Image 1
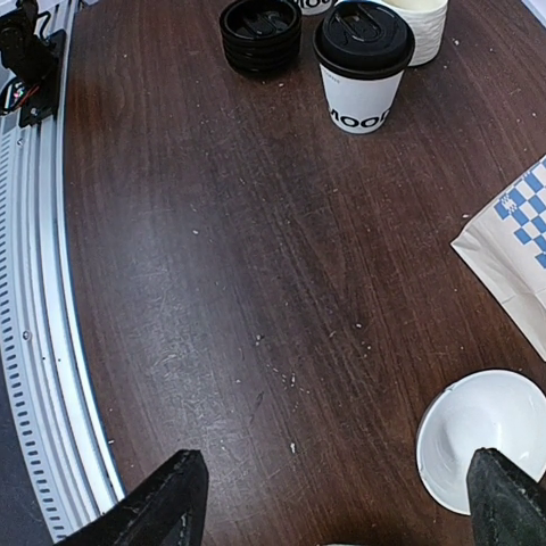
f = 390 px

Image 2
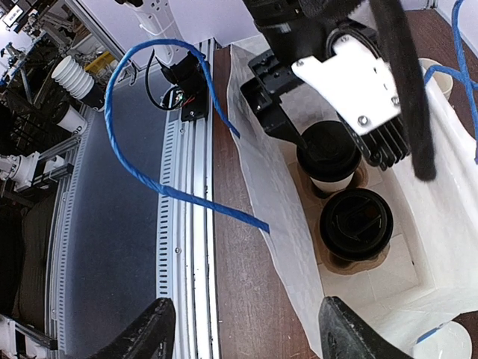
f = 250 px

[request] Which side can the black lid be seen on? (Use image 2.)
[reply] Right.
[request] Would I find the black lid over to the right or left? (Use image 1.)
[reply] Right.
